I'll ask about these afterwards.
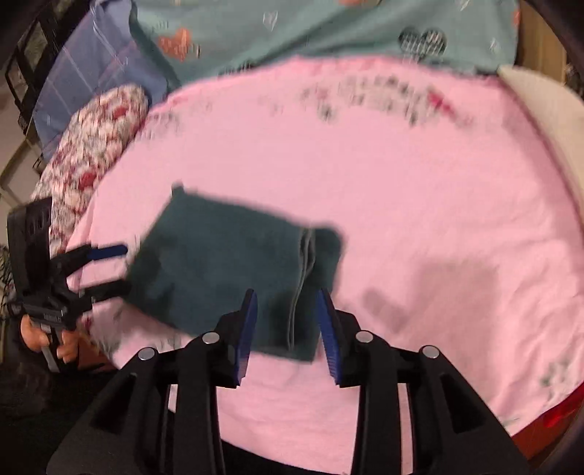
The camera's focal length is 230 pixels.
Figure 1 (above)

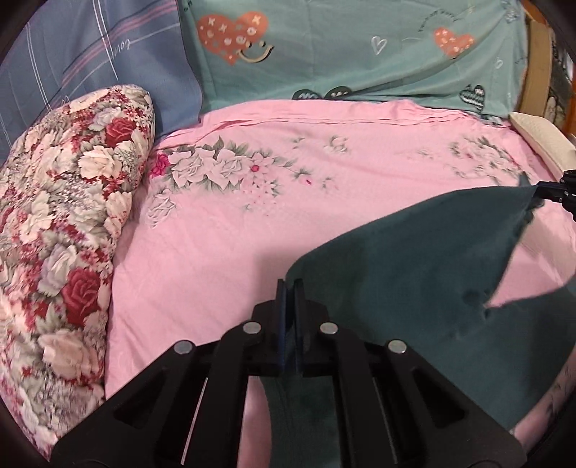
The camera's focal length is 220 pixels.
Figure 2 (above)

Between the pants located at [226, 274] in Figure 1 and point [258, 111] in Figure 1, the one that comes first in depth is the pants located at [226, 274] in Figure 1.
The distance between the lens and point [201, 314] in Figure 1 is 19.6cm.
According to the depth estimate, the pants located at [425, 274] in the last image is 20.1cm from the camera.
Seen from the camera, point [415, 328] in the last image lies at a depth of 17.2cm.
